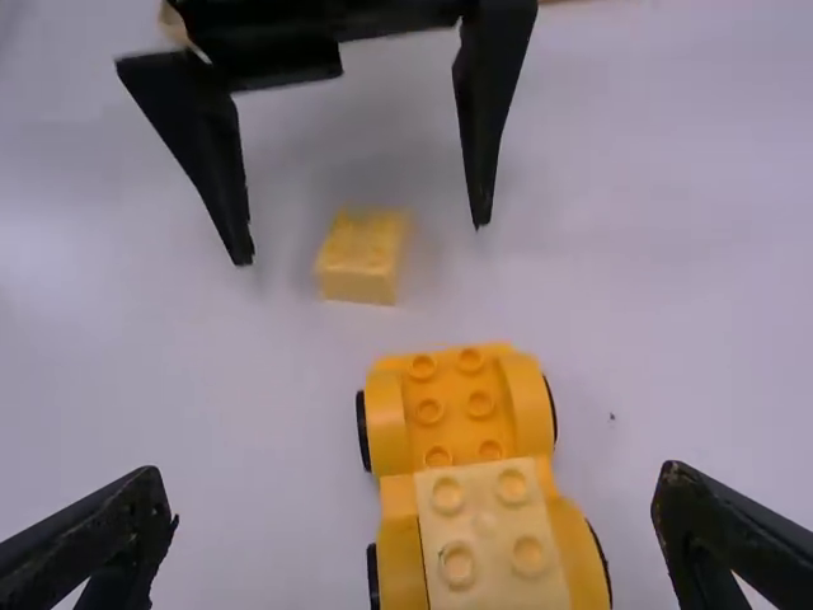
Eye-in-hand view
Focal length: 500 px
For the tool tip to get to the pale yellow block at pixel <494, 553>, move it 0.019 m to the right, 0.026 m down and 0.008 m forward.
